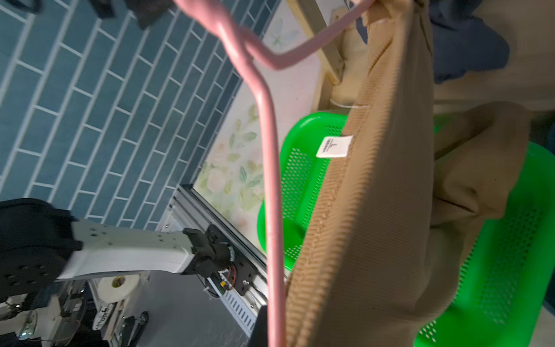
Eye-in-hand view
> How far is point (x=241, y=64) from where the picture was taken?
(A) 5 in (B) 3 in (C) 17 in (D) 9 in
B
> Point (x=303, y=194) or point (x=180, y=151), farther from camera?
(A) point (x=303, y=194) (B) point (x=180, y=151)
B
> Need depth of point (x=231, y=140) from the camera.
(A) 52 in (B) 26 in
B
